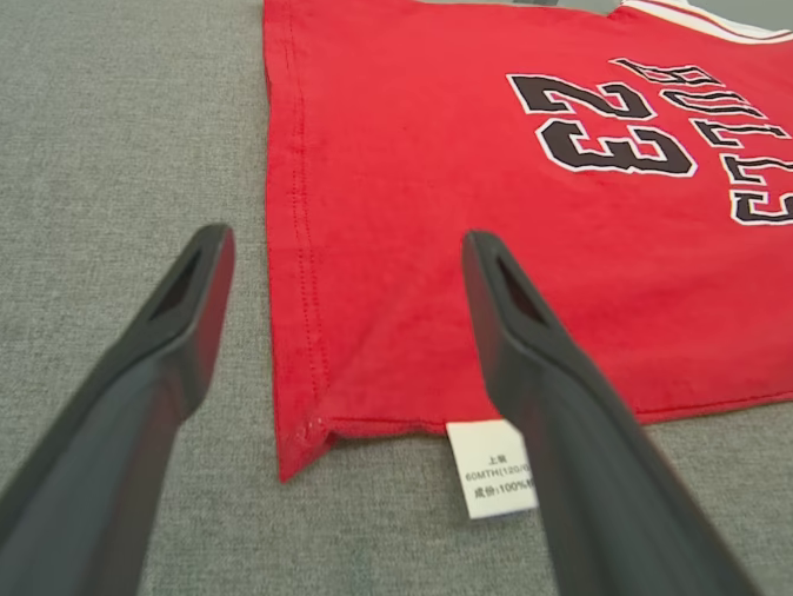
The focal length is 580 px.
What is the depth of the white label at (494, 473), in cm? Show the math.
Actual span ≈ 2.6 cm
Opposite edges: (481, 422), (505, 513)
Span in pixels = √((505 - 481)² + (513 - 422)²) = 94 px
Distance from the camera = focal length · actual span / span in pixels = 580 · 2.6 / 94 = 16.0 cm
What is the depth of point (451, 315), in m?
0.21
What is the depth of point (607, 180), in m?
0.28
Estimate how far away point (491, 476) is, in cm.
16.9
